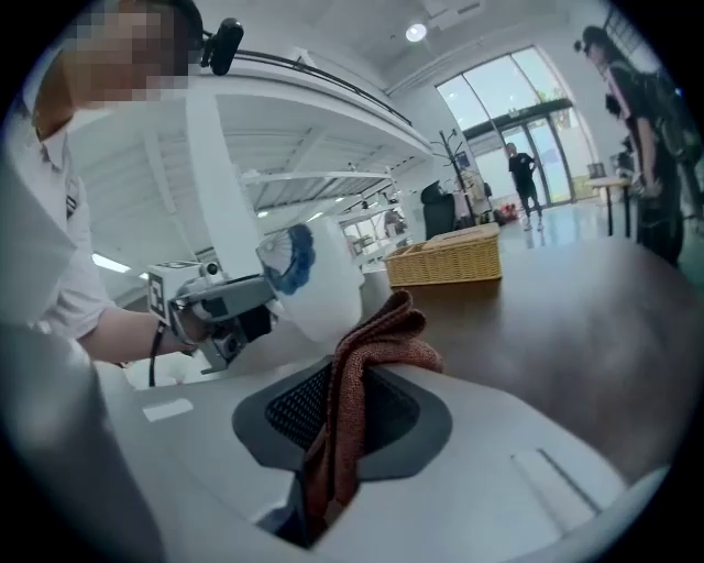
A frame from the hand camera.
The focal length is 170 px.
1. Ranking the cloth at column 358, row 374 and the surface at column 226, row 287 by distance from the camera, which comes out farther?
The surface at column 226, row 287
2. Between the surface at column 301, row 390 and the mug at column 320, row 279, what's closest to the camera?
The surface at column 301, row 390
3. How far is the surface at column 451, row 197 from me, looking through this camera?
107.7 cm
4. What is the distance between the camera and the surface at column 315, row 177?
127.8 cm
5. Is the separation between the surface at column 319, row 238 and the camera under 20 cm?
Yes
